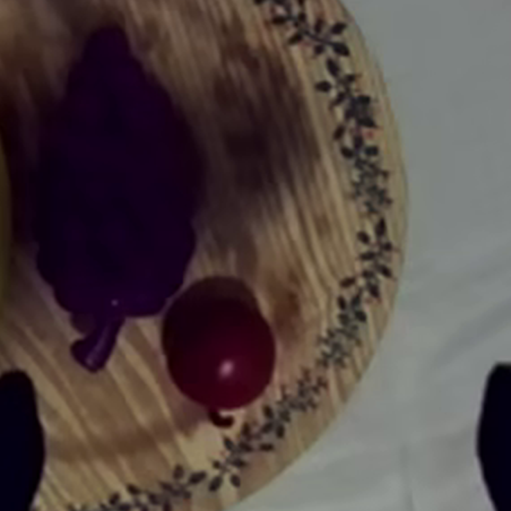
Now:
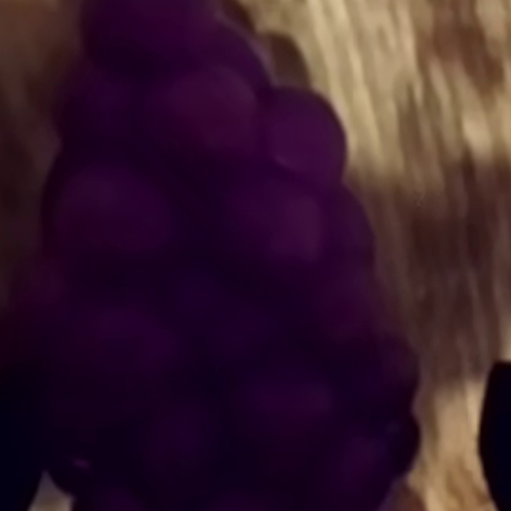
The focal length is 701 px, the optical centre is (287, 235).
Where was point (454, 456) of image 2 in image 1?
[269, 270]
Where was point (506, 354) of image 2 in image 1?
[284, 204]
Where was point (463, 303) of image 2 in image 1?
[255, 174]
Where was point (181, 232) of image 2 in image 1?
[124, 114]
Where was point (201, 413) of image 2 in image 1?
[133, 180]
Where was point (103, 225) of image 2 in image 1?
[96, 111]
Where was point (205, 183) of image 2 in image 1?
[133, 96]
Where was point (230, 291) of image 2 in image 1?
[143, 134]
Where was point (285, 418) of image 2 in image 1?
[165, 179]
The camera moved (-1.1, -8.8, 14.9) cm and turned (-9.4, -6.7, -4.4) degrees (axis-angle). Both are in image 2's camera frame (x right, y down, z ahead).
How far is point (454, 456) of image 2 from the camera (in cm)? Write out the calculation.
Same point in image 1: (269, 270)
Lens distortion: too large to triangulate
Estimated depth ~ 15.3 cm
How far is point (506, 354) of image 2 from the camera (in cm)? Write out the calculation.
Same point in image 1: (284, 204)
Lens distortion: too large to triangulate
Estimated depth ~ 14.6 cm
